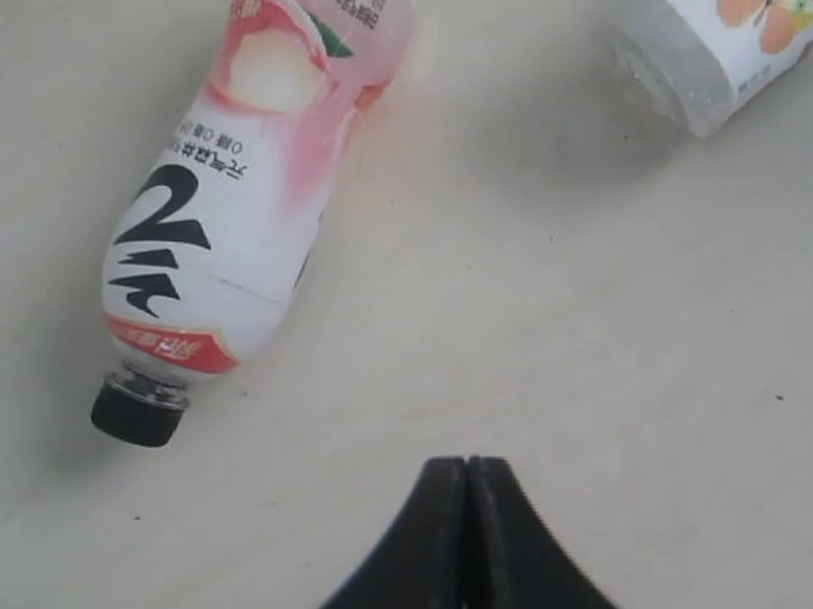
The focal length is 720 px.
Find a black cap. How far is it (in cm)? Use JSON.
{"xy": [132, 420], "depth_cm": 26.8}
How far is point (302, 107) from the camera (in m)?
0.257
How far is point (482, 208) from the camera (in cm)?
30.5
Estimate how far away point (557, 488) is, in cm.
29.4
